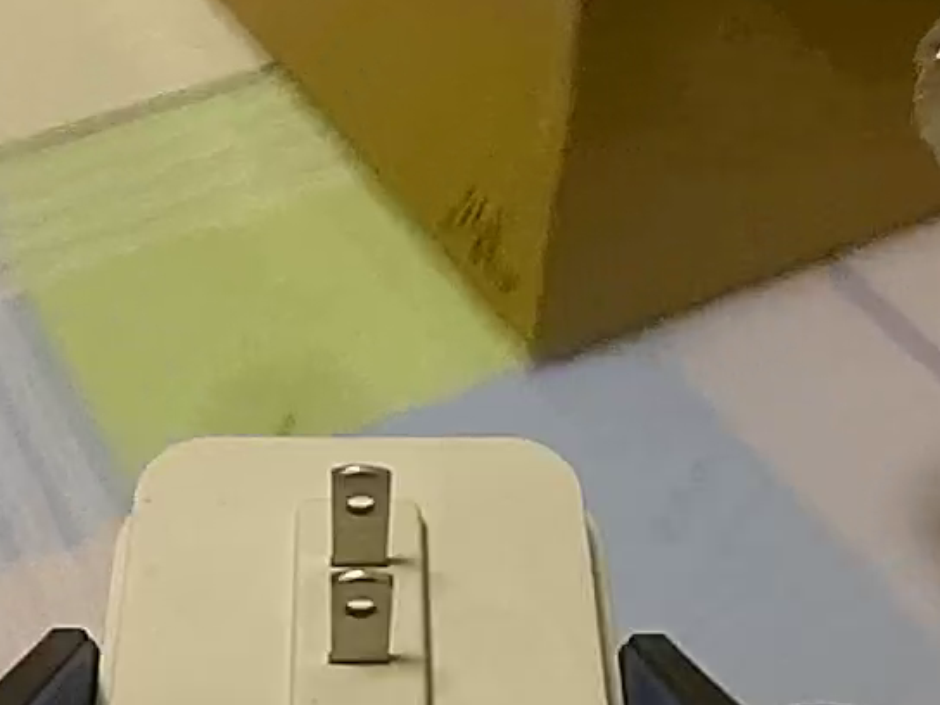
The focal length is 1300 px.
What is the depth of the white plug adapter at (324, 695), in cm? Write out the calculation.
Physical size ≈ 5.5 cm
Endpoints: (103, 698), (616, 693)
Apparent size = sqrt((616 - 103)^2 + (698 - 693)^2) = 513 px
Depth = focal length * physical size / apparent size = 1300 * 5.5 / 513 = 13.9 cm
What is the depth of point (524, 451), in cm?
15.5
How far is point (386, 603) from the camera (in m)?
0.136
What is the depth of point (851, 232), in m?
0.389
